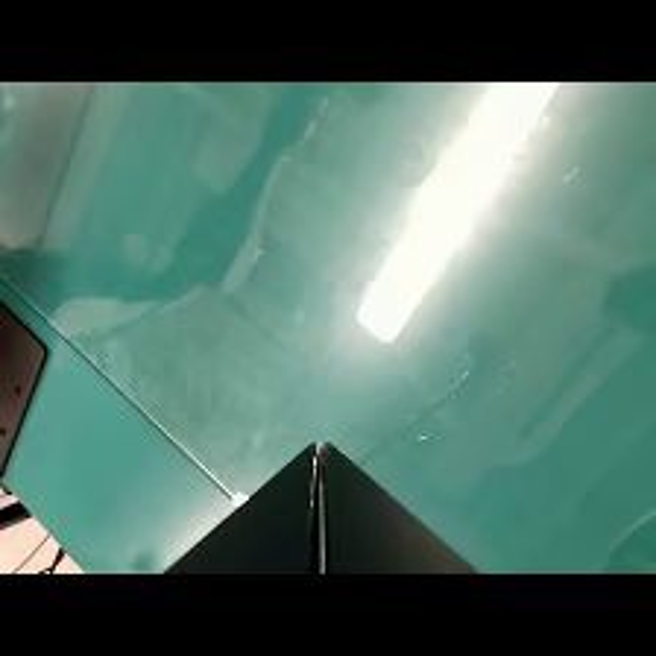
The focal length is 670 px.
### Would the surface at (464, 408) be farther from the viewpoint than the surface at (39, 112)? Return a boolean.
False

### please estimate depth for the surface at (431, 262)
Roughly 38.3 centimeters.

### Let me know the depth of the surface at (458, 364).
Roughly 38.9 centimeters.

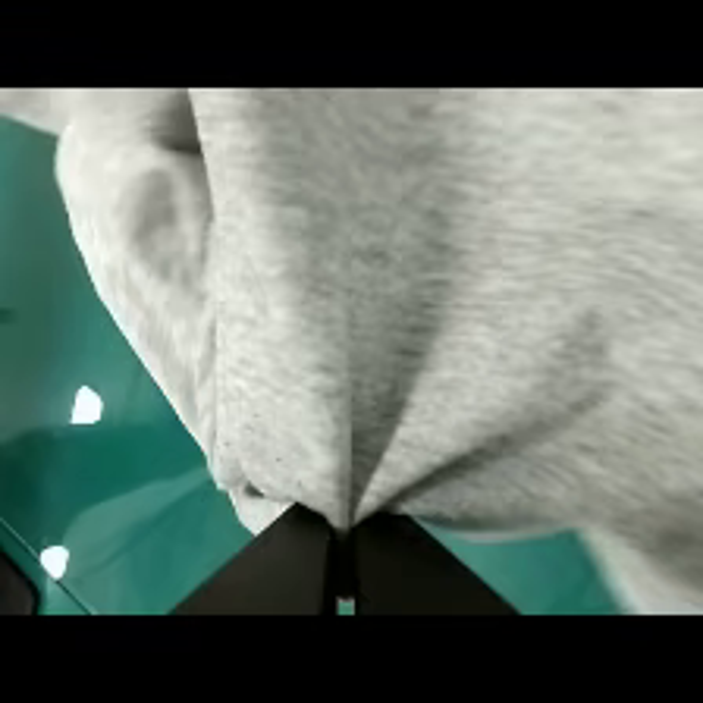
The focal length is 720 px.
### Would the surface at (20, 262) be farther from the viewpoint than the surface at (566, 569)? Return a boolean.
True

### please estimate depth for the surface at (89, 541)
Roughly 38.8 centimeters.

### Let me know the depth of the surface at (136, 428).
Roughly 34.3 centimeters.

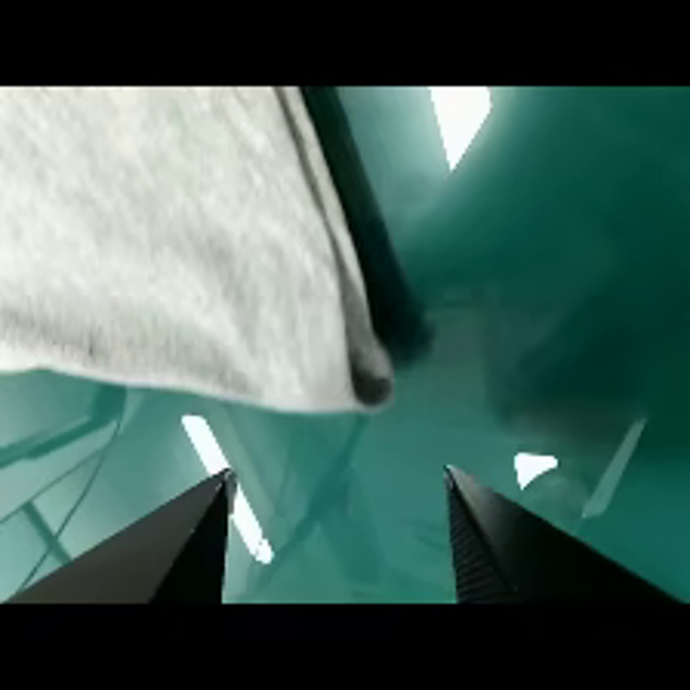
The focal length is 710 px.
### Would the surface at (466, 137) be farther from the viewpoint than the surface at (260, 257)? Return a boolean.
False

### please estimate depth for the surface at (365, 426)
Roughly 19.6 centimeters.

### Let me know the depth of the surface at (380, 358).
Roughly 17.0 centimeters.

